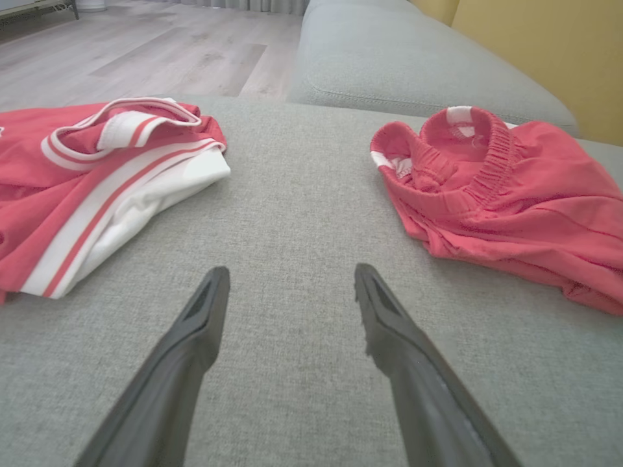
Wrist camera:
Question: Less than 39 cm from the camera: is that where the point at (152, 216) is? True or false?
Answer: True.

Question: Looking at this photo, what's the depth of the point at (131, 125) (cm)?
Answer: 17.7 cm.

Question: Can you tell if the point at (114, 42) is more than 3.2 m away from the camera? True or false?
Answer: False.

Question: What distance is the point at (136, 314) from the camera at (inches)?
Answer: 6.3 in.

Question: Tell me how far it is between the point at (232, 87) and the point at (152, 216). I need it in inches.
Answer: 58.2 in.

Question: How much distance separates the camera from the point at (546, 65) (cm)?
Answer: 79.3 cm.

